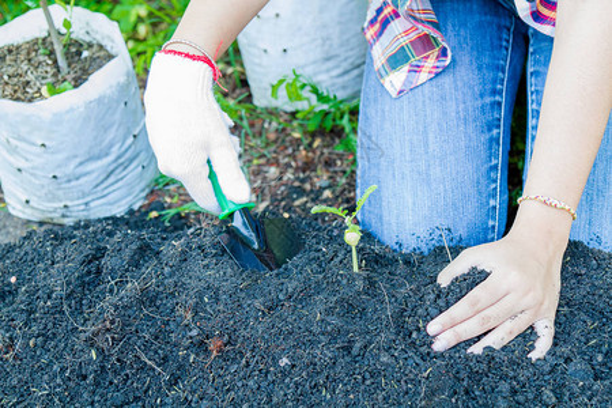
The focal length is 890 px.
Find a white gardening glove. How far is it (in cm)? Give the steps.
Location: (191, 129)
Edges: (159, 52), (219, 211)
Apparent size = √((219 − 159)² + (211 − 52)²) = 170 px
Actual size ≈ 17.4 cm
Distance = focal length × actual size ÷ apparent size = 890 × 17.4 ÷ 170 = 91.1 cm
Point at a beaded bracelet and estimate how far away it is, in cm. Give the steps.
Location: (550, 203)
Edges: (522, 196), (574, 211)
Apparent size = √((574 − 522)² + (211 − 196)²) = 54 px
Actual size ≈ 5.2 cm
Distance = focal length × actual size ÷ apparent size = 890 × 5.2 ÷ 54 = 85.7 cm
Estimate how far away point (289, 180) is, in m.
1.166
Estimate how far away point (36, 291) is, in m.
0.957
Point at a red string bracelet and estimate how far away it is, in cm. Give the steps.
Location: (195, 57)
Edges: (167, 41), (226, 90)
Apparent size = √((226 − 167)² + (90 − 41)²) = 77 px
Actual size ≈ 7.9 cm
Distance = focal length × actual size ÷ apparent size = 890 × 7.9 ÷ 77 = 91.3 cm
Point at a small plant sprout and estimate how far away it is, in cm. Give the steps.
Location: (350, 223)
Edges: (347, 210), (354, 271)
Apparent size = √((354 − 347)² + (271 − 210)²) = 61 px
Actual size ≈ 6.0 cm
Distance = focal length × actual size ÷ apparent size = 890 × 6.0 ÷ 61 = 87.5 cm
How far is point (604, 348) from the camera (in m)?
0.844
